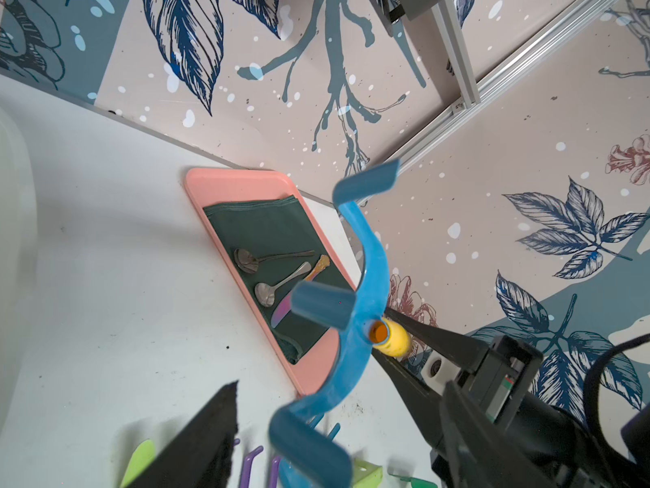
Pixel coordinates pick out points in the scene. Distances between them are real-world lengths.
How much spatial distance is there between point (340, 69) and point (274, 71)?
0.406ft

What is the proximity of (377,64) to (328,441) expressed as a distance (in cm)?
58.9

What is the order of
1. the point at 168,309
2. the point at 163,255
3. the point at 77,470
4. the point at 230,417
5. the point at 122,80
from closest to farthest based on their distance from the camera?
1. the point at 230,417
2. the point at 77,470
3. the point at 168,309
4. the point at 163,255
5. the point at 122,80

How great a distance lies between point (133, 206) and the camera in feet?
1.095

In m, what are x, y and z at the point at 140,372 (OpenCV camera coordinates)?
(-0.167, 0.109, 0.261)

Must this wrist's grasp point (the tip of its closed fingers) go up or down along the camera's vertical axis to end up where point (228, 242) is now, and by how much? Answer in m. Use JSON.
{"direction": "up", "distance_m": 0.051}

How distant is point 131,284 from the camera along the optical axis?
29.2cm

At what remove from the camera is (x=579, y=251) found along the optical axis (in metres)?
0.488

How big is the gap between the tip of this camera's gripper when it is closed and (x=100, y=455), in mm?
235

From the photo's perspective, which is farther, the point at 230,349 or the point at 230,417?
the point at 230,349

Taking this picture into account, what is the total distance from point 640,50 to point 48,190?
0.904 m

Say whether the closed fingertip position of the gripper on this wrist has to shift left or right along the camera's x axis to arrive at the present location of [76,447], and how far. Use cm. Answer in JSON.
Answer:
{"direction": "left", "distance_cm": 18.6}

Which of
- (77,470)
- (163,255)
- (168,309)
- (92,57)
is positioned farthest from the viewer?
(92,57)

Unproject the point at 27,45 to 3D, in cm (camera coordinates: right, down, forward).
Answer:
(-33.6, -21.1, 32.3)

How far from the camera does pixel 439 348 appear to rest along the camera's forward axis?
19.2 centimetres

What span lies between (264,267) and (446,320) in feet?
1.460

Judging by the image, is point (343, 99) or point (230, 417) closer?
point (230, 417)

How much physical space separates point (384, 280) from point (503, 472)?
0.081 m

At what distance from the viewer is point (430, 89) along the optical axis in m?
0.608

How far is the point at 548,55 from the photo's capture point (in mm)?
545

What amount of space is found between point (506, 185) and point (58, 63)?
29.84 inches

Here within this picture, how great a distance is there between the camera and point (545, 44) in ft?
1.770

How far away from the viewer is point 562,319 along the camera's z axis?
49.6 cm

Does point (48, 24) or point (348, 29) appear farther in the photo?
point (348, 29)

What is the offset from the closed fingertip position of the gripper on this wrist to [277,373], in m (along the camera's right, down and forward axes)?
(-0.067, 0.109, 0.270)

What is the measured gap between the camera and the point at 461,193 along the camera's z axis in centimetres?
62.9

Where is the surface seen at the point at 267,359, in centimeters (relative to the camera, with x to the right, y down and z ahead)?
(-7.5, 14.1, 36.4)
